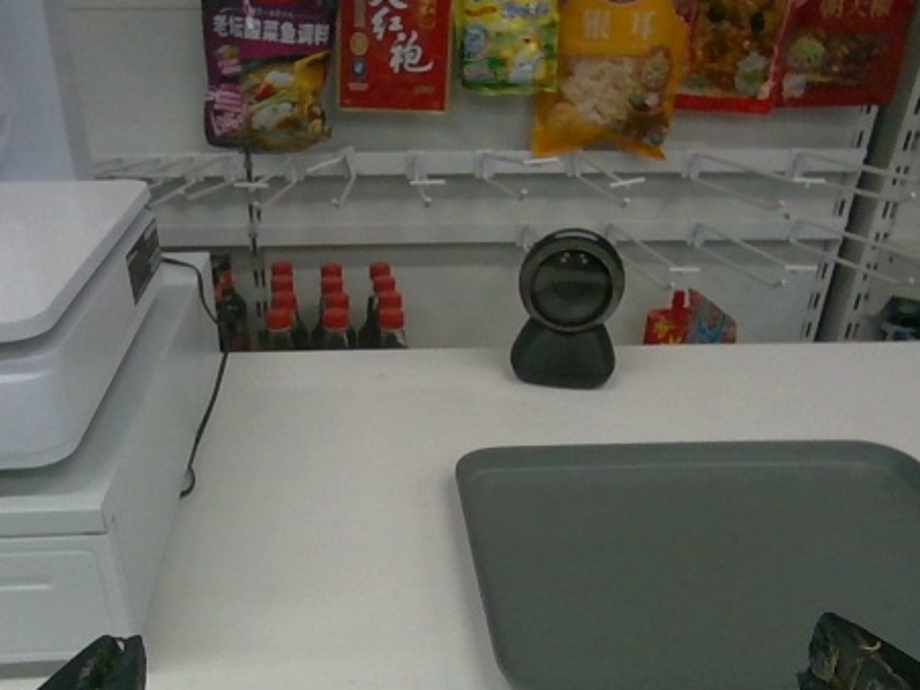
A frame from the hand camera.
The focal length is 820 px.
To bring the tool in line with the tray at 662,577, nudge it right.
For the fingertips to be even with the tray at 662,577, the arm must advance 32.5 cm.
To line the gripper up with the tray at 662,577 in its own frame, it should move 15.8 cm to the right and 24.4 cm down.
